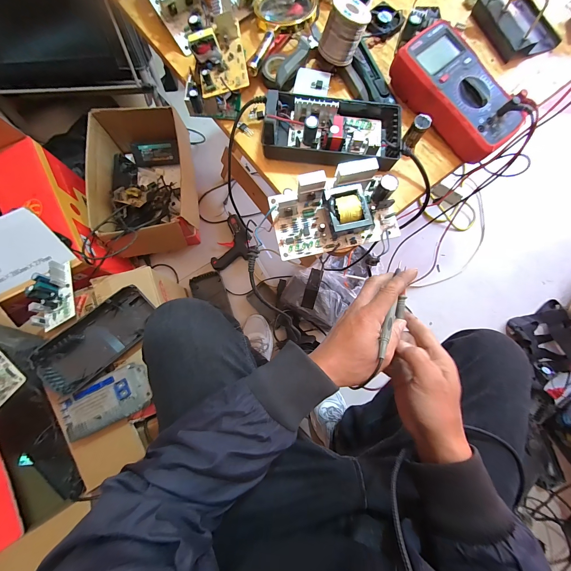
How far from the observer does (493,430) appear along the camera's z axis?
370 mm

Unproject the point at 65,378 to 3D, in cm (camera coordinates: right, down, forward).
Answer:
(-42.0, 17.7, 49.6)

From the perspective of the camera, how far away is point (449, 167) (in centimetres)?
36.4

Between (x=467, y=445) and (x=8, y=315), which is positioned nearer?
(x=467, y=445)

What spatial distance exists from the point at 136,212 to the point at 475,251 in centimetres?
114.1

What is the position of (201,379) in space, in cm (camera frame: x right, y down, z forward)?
(-10.3, 11.5, 31.8)

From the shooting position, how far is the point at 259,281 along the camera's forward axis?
847 millimetres

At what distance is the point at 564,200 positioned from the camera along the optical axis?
39.28 inches

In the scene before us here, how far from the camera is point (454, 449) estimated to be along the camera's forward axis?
0.894 ft

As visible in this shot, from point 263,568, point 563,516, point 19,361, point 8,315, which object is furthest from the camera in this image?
point 563,516

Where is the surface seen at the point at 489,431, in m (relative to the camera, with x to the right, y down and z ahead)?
(0.291, 0.208, 0.370)

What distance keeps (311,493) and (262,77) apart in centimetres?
57.6

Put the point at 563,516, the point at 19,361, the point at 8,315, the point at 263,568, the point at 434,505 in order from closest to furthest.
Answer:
the point at 263,568
the point at 434,505
the point at 19,361
the point at 8,315
the point at 563,516

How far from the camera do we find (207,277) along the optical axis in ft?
2.796

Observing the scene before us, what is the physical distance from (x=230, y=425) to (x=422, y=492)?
23.1cm

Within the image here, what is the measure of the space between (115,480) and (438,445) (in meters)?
0.329

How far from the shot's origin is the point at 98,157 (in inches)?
30.41

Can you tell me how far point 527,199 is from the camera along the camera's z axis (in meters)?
1.011

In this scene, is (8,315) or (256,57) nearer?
(256,57)

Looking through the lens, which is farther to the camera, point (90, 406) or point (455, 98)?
point (90, 406)

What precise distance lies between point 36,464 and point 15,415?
0.473ft

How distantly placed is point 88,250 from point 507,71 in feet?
2.940

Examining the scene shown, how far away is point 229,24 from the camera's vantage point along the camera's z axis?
0.337 metres
